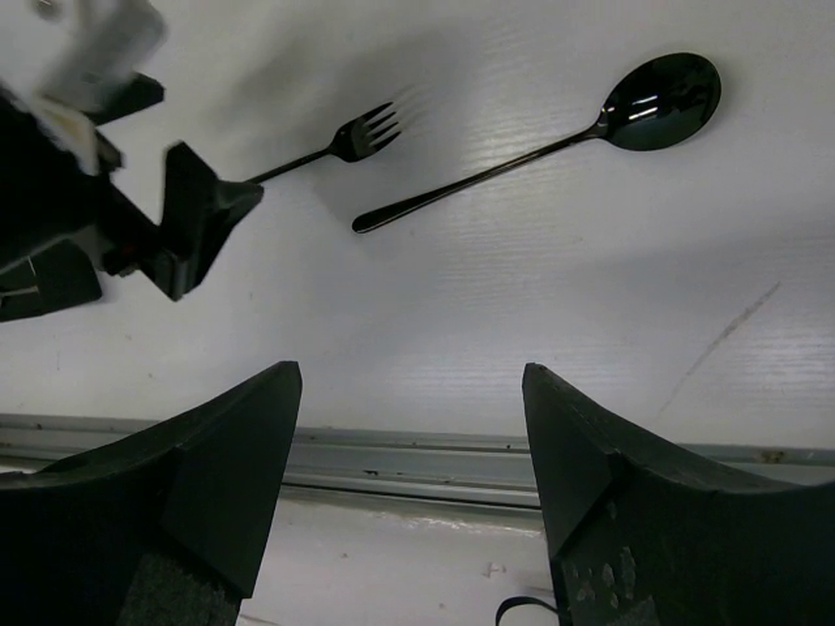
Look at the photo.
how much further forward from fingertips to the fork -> approx. 19.5 cm
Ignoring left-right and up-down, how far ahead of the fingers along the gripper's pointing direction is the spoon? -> approx. 13.3 cm
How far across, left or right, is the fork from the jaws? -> left by 3.8 cm
